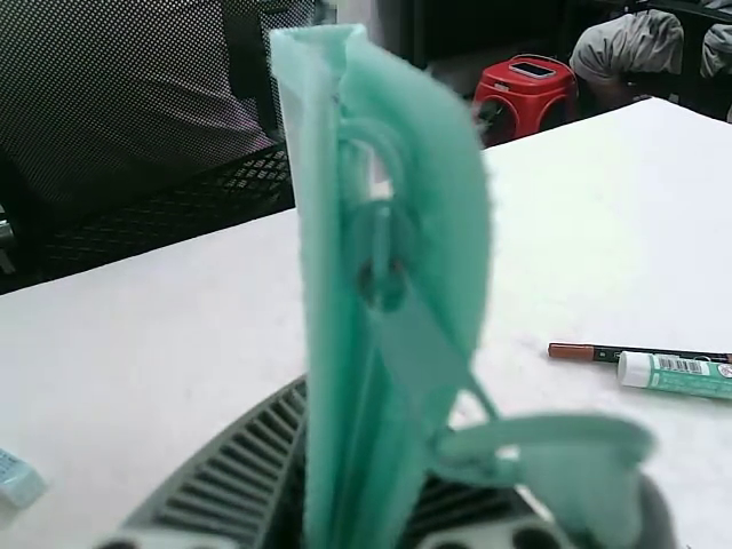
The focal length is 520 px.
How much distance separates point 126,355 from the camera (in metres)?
0.339

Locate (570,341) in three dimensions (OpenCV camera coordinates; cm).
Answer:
(12.6, 4.1, 32.3)

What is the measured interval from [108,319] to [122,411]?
0.089 metres

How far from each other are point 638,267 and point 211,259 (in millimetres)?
325

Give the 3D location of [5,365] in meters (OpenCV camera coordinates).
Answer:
(-0.238, 0.058, 0.339)

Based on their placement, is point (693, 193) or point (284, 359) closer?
point (284, 359)

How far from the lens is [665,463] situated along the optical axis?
10.10 inches

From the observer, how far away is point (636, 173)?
18.95 inches

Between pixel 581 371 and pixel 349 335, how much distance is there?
257 mm

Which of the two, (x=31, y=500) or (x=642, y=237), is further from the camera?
(x=642, y=237)

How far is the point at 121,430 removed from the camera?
29.4 cm

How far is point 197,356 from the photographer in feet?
1.095

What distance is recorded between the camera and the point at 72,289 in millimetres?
397

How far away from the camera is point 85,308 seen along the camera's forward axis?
0.379 m

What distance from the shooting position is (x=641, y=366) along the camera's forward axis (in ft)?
0.953

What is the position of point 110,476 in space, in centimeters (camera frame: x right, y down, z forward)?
(-13.5, 10.5, 27.2)

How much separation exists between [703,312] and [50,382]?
419mm

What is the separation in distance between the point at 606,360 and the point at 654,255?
12.7 cm

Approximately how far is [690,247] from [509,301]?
0.154 m

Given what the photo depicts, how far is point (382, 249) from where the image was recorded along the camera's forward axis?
8.3 centimetres

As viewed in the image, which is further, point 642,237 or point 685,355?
point 642,237
